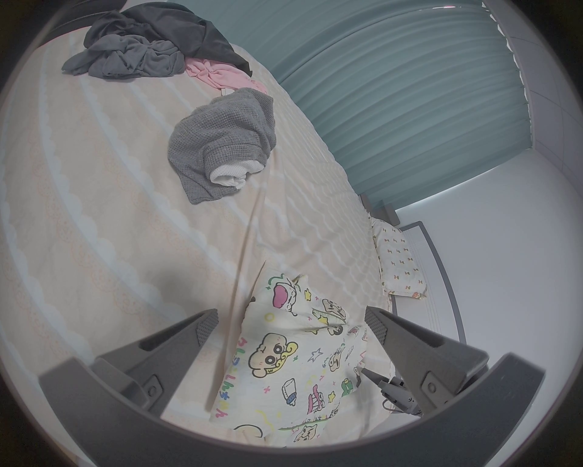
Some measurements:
Operator: Estimate how far from the lens the point at (x=181, y=112) is. No need to be exact. Use a full sentence.
Robot: The distance between the lens and the point at (x=181, y=112) is 0.19 meters.
Operator: Which one is less deep in the scene, the point at (x=219, y=278) or the point at (x=369, y=147)? Use a full sentence.
Robot: Measured from the camera, the closer of the point at (x=219, y=278) and the point at (x=369, y=147) is the point at (x=219, y=278).
Operator: Is it the case that the point at (x=353, y=143) is closer to the camera than the point at (x=216, y=186)?
Robot: no
Operator: does the point at (x=161, y=322) exceed 0.23 meters in distance from the camera
Robot: no
Operator: How far is it from the point at (x=219, y=278) over to the point at (x=369, y=147)? No need to be exact. Use a full sentence.
Robot: A straight line from the point at (x=219, y=278) to the point at (x=369, y=147) would be 1.55 meters long.
